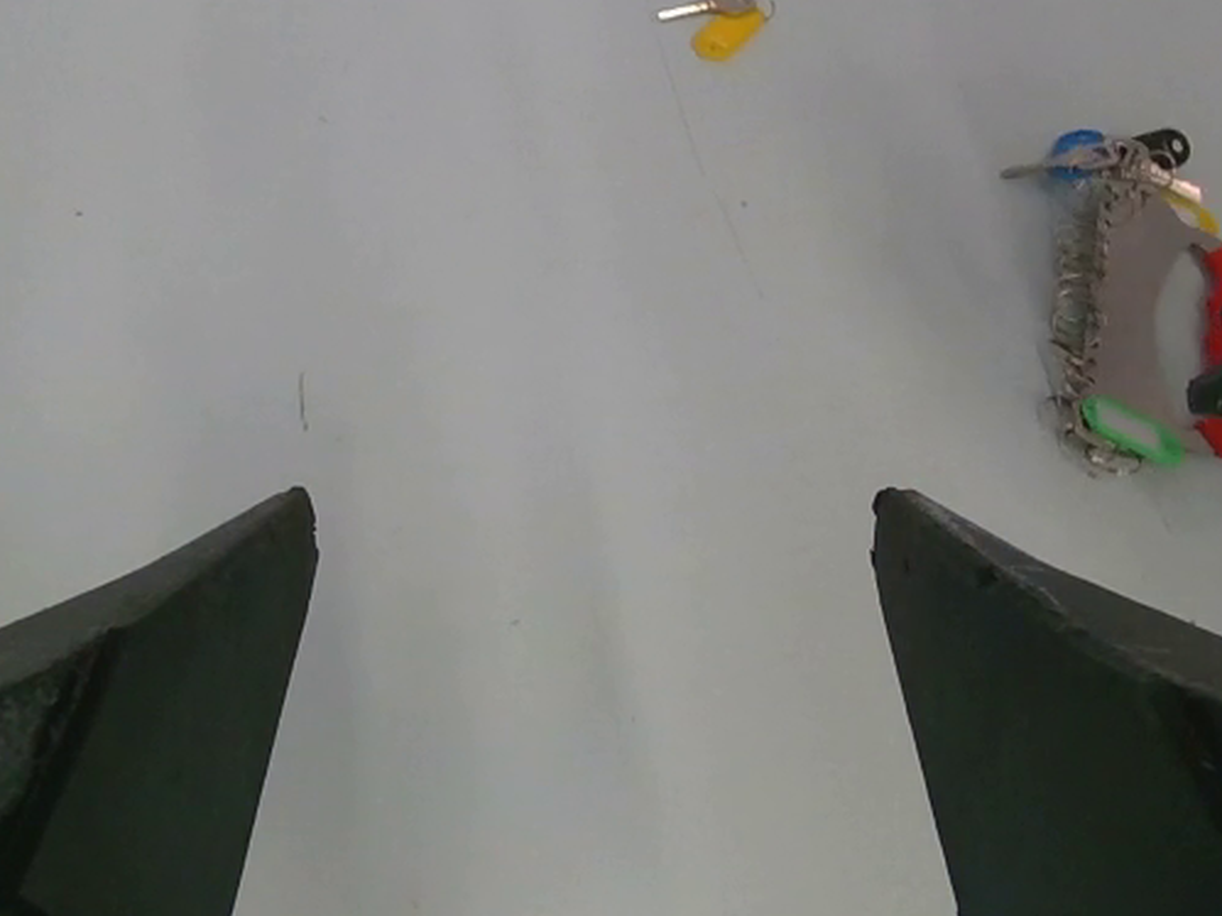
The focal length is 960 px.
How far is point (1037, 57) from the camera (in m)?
0.517
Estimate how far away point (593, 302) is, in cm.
42.1
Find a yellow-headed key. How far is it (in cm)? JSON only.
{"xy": [728, 28], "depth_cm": 50.1}
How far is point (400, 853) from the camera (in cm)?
32.1
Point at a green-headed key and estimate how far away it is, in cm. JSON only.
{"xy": [1132, 432], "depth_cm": 42.2}
